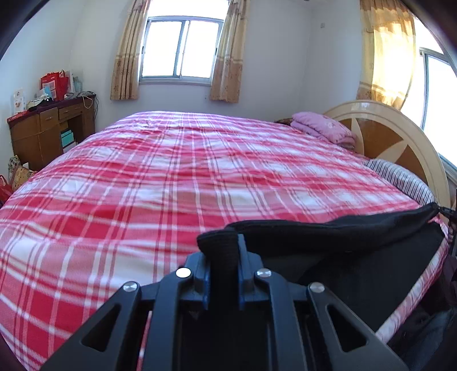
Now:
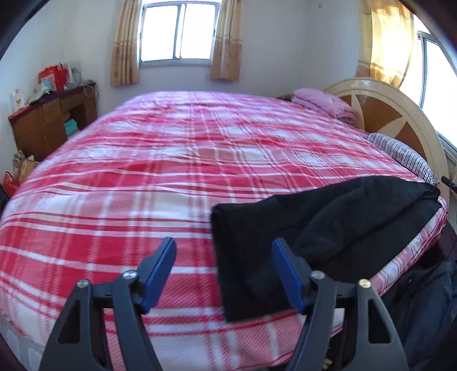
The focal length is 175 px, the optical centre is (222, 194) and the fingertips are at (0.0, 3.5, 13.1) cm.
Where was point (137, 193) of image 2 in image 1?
[96, 254]
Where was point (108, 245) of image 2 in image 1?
[66, 311]
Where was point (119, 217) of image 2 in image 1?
[77, 281]
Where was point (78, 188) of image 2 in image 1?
[44, 233]
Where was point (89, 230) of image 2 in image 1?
[50, 289]
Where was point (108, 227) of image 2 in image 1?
[66, 290]
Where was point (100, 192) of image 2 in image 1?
[61, 245]
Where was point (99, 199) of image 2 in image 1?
[59, 253]
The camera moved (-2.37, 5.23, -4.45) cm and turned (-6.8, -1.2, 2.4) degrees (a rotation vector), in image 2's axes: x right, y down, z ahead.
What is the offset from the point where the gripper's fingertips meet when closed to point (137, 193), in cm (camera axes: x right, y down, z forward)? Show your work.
Match in image 1: (96, 254)
Lens distortion: too large to triangulate
Estimated depth ≈ 20.0 cm
Right of the camera ≈ -10.7 cm
Down from the camera ≈ -0.1 cm
From the fingertips = (right, down, depth) − fingertips = (-10.7, -0.1, 20.0) − (0.0, 3.5, 13.1) = (-10.7, -3.6, 6.9) cm
Between the fingers? no
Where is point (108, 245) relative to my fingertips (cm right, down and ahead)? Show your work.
Match in image 1: (66, 311)
Lens distortion: too large to triangulate
Estimated depth ≈ 14.1 cm
Right of the camera ≈ -11.3 cm
Down from the camera ≈ 5.1 cm
From the fingertips = (right, down, depth) − fingertips = (-11.3, 5.1, 14.1) − (0.0, 3.5, 13.1) = (-11.3, 1.6, 1.0) cm
Between the fingers? no
